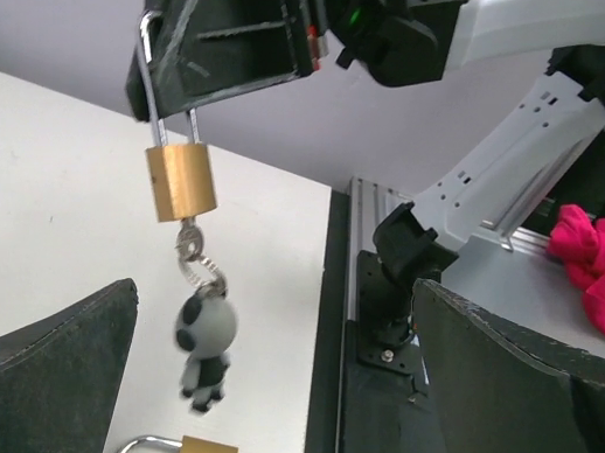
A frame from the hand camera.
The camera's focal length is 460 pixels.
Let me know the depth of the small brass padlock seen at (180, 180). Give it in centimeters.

16.0 centimeters

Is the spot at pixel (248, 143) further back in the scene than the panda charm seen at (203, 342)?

yes

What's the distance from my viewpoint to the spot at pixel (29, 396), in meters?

0.084 meters

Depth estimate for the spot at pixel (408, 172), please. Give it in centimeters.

84.3 centimeters

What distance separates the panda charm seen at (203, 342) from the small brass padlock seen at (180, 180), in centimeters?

6.5 centimeters

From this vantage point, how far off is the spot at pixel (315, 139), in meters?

0.816 meters

